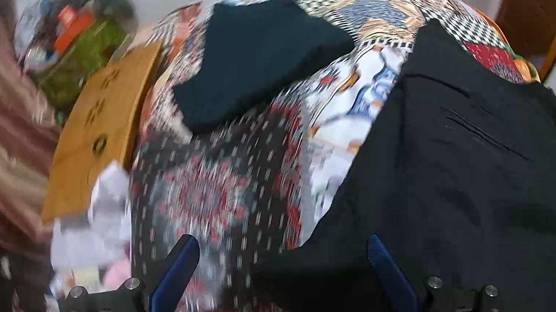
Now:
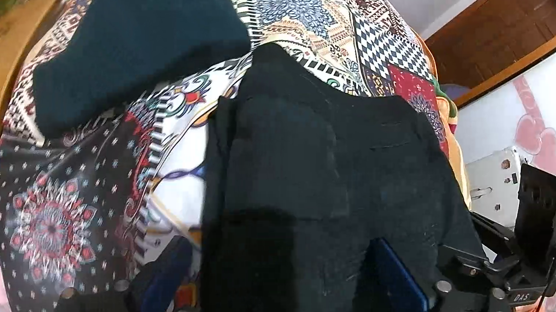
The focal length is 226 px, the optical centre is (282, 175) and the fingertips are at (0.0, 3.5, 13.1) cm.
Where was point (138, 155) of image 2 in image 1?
[290, 125]
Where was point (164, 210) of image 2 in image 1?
[325, 140]
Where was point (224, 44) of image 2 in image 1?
[335, 45]
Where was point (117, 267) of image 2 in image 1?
[274, 210]
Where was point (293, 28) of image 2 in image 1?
[379, 24]
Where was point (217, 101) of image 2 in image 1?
[350, 75]
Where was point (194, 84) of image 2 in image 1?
[324, 73]
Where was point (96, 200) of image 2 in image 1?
[251, 170]
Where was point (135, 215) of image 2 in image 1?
[296, 157]
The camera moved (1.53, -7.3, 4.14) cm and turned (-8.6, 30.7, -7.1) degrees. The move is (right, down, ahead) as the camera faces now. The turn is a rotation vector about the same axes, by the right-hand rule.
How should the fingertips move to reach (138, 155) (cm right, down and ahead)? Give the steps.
Match in image 1: (290, 125)
Lens distortion: noticeable, but triangulation still works here
With the camera's turn undone = (290, 125) rotated by (8.6, -30.7, 7.1) degrees = (166, 71)
Disparity in y = 71 − 155 = -84 px
Pixels from centre = 71 − 175 = -104 px
Depth = (focal length × move down − pixels from centre × move ahead) ÷ disparity = (226 × (-7.3) − (-104) × 4.14) ÷ (-84) = (-1649.8 − (-430.56)) ÷ (-84) = -1219.24 ÷ (-84) = 14.5 cm
Right of the camera ≈ -10.9 cm
Down from the camera ≈ -1.5 cm
Offset = (right, down, depth) − fingertips = (-10.9, -1.5, 14.5) − (0.0, 3.5, 13.1) = (-10.9, -5.0, 1.4) cm
Would the fingertips close on that exact spot? no
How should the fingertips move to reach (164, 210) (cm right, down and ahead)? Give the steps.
Match in image 1: (325, 140)
Lens distortion: noticeable, but triangulation still works here
With the camera's turn undone = (325, 140) rotated by (8.6, -30.7, 7.1) degrees = (206, 99)
Disparity in y = 99 − 210 = -111 px
Pixels from centre = 99 − 175 = -76 px
Depth = (focal length × move down − pixels from centre × move ahead) ÷ disparity = (226 × (-7.3) − (-76) × 4.14) ÷ (-111) = (-1649.8 − (-314.64)) ÷ (-111) = -1335.16 ÷ (-111) = 12.0 cm
Right of the camera ≈ -7.0 cm
Down from the camera ≈ 2.1 cm
Offset = (right, down, depth) − fingertips = (-7.0, 2.1, 12.0) − (0.0, 3.5, 13.1) = (-7.0, -1.4, -1.1) cm
Would the fingertips close on that exact spot? no
